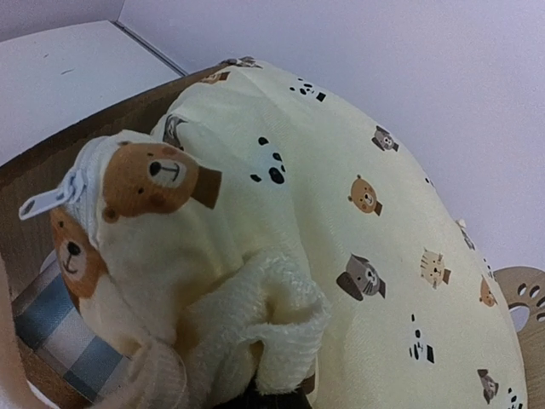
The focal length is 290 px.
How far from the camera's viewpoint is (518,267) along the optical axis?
0.325m

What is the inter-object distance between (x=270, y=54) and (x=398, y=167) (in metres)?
0.346

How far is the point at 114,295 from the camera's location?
0.241 ft

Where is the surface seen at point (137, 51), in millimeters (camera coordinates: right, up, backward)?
(-248, 295, -473)

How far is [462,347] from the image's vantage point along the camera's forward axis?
15.4cm

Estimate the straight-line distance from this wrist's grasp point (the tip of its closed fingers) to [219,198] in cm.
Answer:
5.8

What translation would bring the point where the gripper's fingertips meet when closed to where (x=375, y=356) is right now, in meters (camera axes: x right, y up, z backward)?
(0.050, -0.016, -0.020)

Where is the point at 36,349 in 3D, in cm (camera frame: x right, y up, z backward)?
(-11.9, -7.5, -10.5)

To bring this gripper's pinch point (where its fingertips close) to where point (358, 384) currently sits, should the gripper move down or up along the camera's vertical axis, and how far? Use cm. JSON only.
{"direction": "down", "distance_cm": 2.2}

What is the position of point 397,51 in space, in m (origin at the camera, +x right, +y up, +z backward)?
(0.203, 0.239, -0.383)

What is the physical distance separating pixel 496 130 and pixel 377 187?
0.353 meters

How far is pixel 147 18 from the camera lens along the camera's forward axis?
51.8cm

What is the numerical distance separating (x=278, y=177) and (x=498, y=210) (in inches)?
20.26

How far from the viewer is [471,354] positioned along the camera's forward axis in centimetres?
15.2

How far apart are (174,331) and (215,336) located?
0.012m

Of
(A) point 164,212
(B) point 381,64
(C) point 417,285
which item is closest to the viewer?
(A) point 164,212

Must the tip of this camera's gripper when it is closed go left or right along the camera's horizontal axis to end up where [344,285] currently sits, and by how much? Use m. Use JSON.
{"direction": "right", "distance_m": 0.037}

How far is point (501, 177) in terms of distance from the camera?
0.398 meters

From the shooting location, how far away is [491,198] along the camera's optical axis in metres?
0.424

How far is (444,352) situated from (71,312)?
22.3cm

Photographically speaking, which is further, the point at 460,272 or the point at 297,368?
the point at 460,272

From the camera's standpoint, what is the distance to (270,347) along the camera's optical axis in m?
0.068

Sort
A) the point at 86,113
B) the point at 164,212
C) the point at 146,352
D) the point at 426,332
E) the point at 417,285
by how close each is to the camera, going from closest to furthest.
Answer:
1. the point at 146,352
2. the point at 164,212
3. the point at 426,332
4. the point at 417,285
5. the point at 86,113

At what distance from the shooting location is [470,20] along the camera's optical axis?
303mm

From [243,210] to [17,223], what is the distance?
12.4cm
